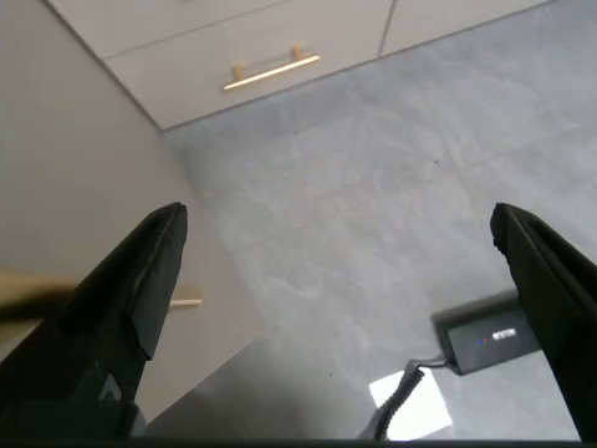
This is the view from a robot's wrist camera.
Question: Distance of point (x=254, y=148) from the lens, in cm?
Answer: Roughly 78.3 centimeters.

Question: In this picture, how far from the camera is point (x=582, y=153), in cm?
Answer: Roughly 77.6 centimeters.

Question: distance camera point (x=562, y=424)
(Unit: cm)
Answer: Roughly 70.7 centimeters.

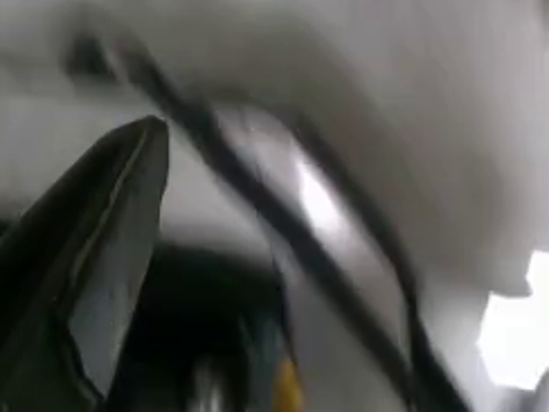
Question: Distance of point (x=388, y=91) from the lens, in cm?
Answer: Roughly 71.3 centimeters.

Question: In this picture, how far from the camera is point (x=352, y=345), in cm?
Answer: Roughly 57.4 centimeters.

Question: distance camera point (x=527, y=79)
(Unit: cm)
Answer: Roughly 67.4 centimeters.

